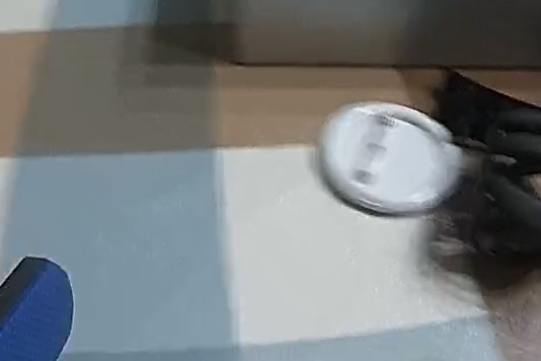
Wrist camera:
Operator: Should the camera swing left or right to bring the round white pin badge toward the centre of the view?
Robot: Right.
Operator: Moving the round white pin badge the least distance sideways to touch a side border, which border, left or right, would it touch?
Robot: Right.
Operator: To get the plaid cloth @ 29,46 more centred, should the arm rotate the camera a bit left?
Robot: Yes.
